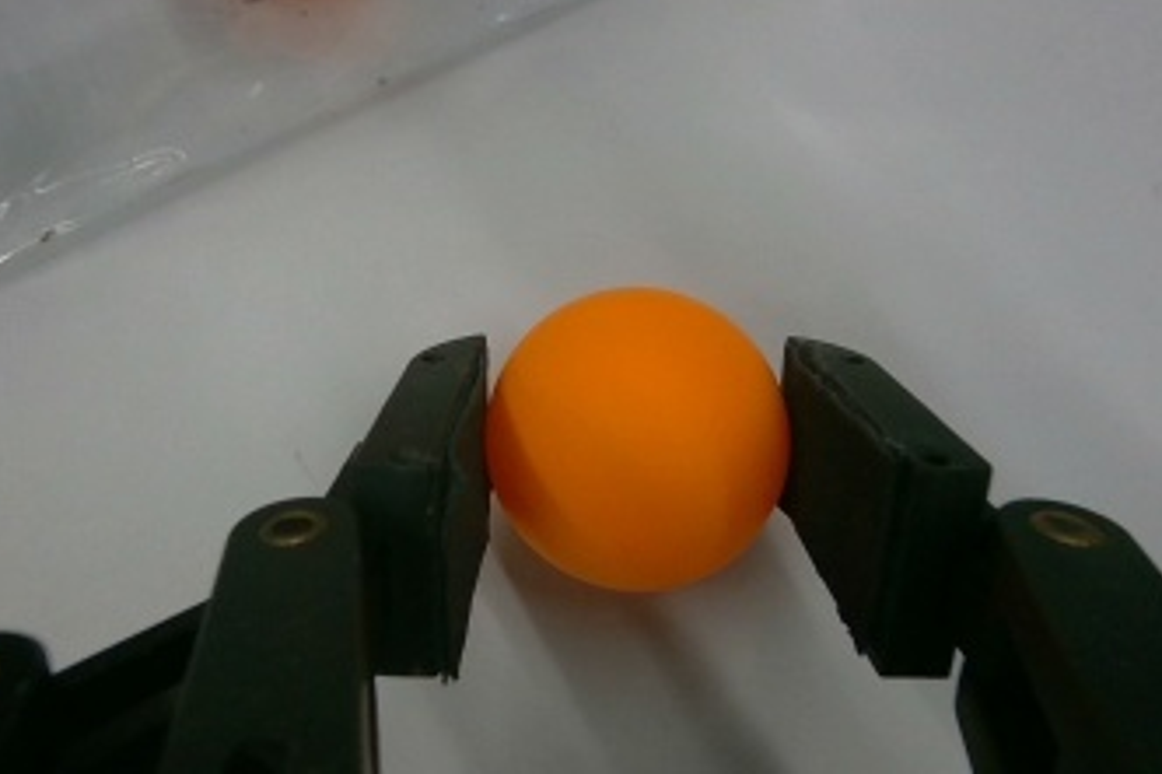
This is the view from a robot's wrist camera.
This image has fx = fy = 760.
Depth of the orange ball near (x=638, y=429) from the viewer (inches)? 3 inches
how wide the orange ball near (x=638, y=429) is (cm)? 3 centimeters
